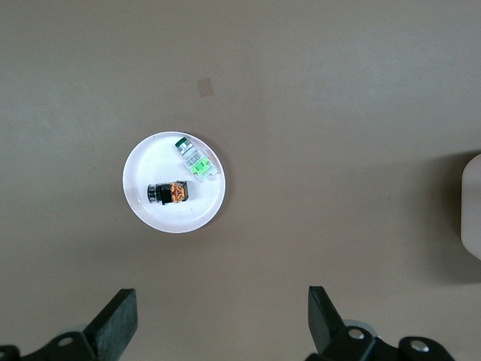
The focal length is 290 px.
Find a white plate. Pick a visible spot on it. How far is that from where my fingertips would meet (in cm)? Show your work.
Where the fingertips would meet: pixel (224, 293), depth ~ 16.4 cm
White plate: pixel (154, 162), depth ~ 53.4 cm
Forward = object depth - fingertip depth = 53.4 - 16.4 = 37.0 cm
Right of the fingertips ~ -15.2 cm
Down from the fingertips ~ -10.2 cm
Straight-line distance = sqrt(forward**2 + right**2 + down**2) = sqrt(37.0**2 + (-15.2)**2 + (-10.2)**2) = 41.3 cm
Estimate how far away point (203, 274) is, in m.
0.574
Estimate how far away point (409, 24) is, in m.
0.481
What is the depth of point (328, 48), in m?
0.491
